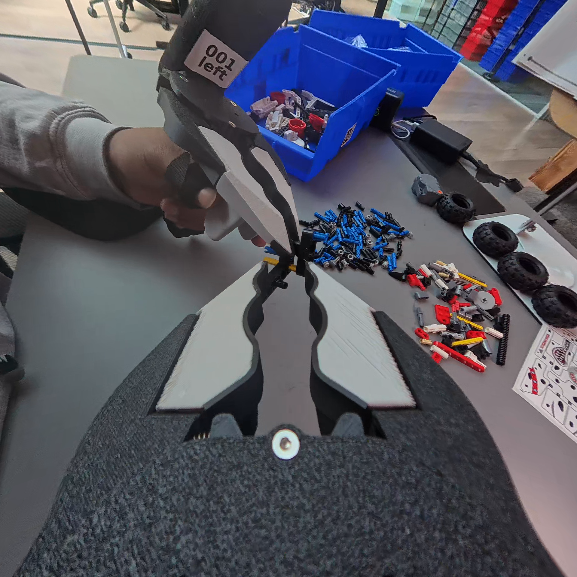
[INFO] pixel <569, 324> depth estimate (centimetres): 28.8
[INFO] Euclidean distance pixel <569, 324> to pixel <439, 58> (centimetres): 57.8
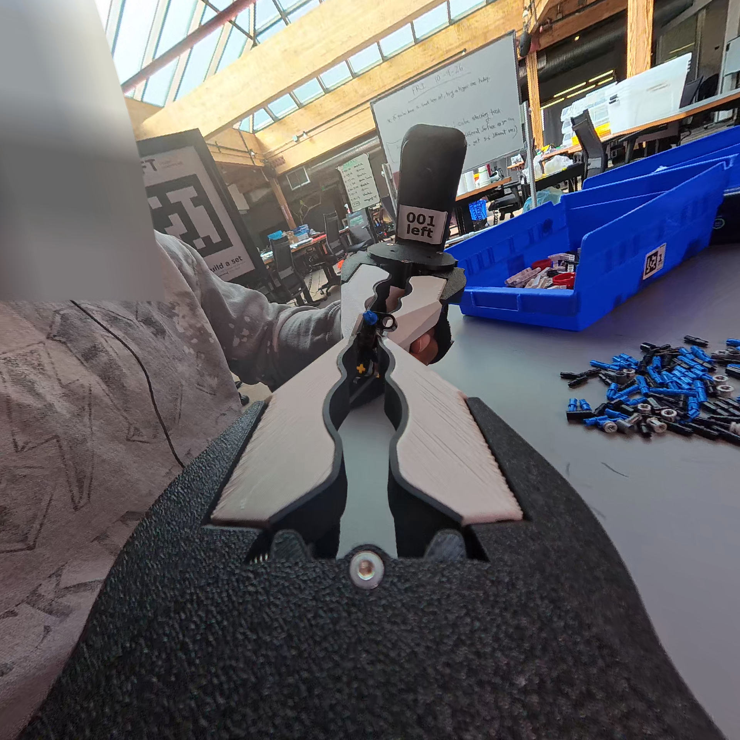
[INFO] pixel <102, 325> depth estimate (centimetres): 24.8
[INFO] Euclidean distance pixel <477, 117> to pixel <102, 325> (centimetres): 253.8
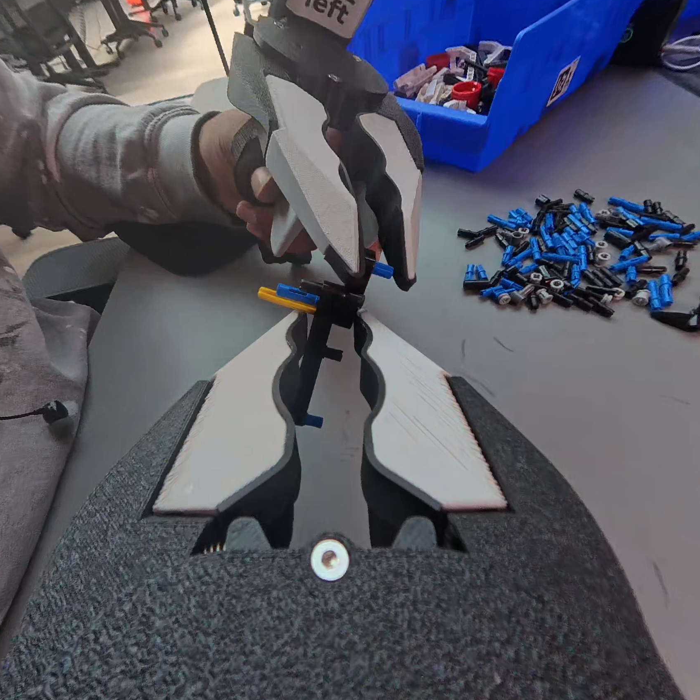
[INFO] pixel <325, 168> depth estimate (centimetres): 12.1
[INFO] Euclidean distance pixel <325, 168> to pixel <446, 208> (centimetres): 20.7
